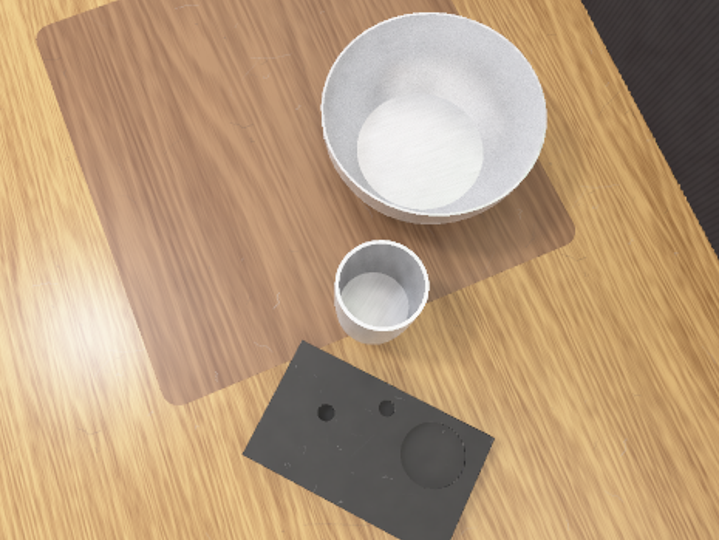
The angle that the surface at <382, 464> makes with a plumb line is 90°.
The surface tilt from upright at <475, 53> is 18°.
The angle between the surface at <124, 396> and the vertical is 90°.
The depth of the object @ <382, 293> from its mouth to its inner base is 2.1 inches.
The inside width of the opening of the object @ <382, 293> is 1.9 inches.
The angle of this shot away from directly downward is 16°.
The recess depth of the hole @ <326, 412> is 0.3 inches.
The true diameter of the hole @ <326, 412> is 0.4 inches.
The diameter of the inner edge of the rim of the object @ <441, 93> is 5.2 inches.
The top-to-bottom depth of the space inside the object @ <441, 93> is 2.0 inches.
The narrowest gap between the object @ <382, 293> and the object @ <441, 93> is 0.8 inches.
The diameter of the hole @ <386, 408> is 0.4 inches.
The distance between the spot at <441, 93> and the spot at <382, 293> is 5.9 inches.
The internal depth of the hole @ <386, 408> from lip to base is 0.2 inches.
